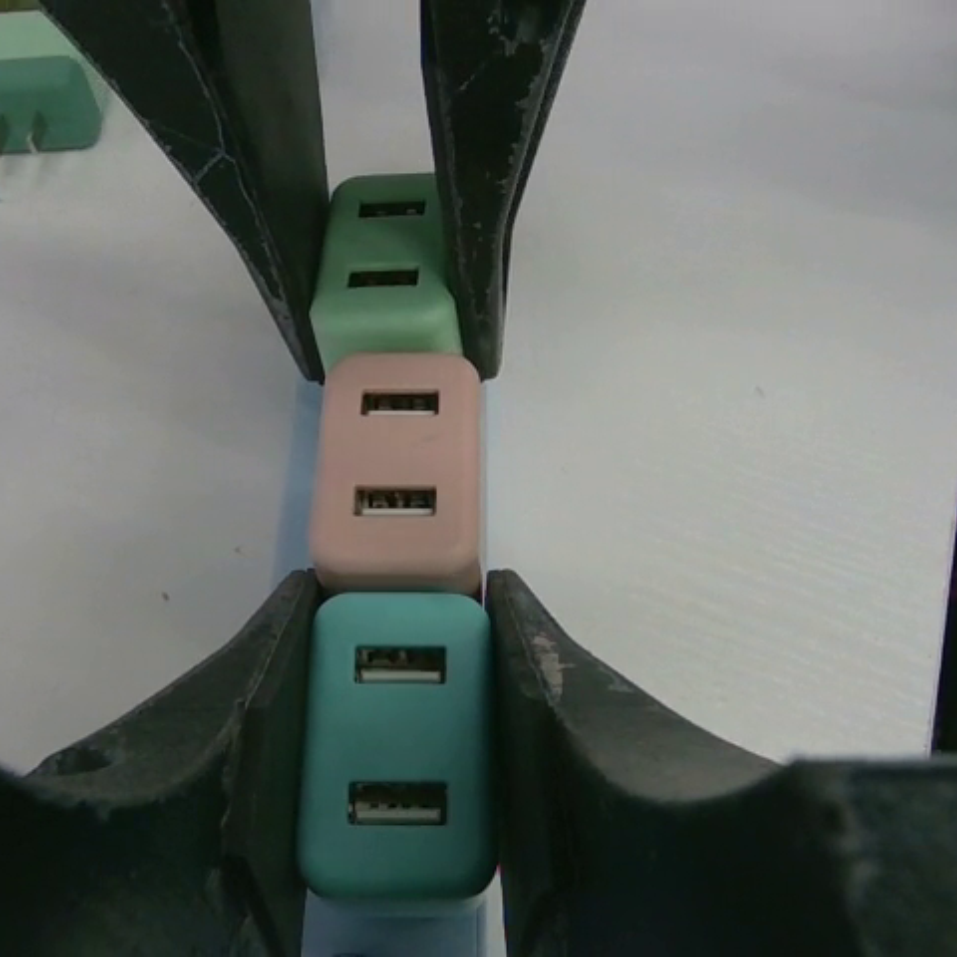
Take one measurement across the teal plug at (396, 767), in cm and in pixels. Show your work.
True span ≈ 4.0 cm
Edge pixels: (396, 593), (396, 908)
Apparent span = 908 − 593 = 315 px
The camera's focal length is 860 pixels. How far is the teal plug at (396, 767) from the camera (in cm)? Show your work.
Distance = focal length × true span / apparent span = 860 × 4.0 / 315 = 10.9 cm
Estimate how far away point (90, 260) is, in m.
0.27
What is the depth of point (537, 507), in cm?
21.5
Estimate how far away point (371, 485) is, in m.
0.13
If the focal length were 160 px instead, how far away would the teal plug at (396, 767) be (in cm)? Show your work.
Distance = focal length × true span / apparent span = 160 × 4.0 / 315 = 2.0 cm
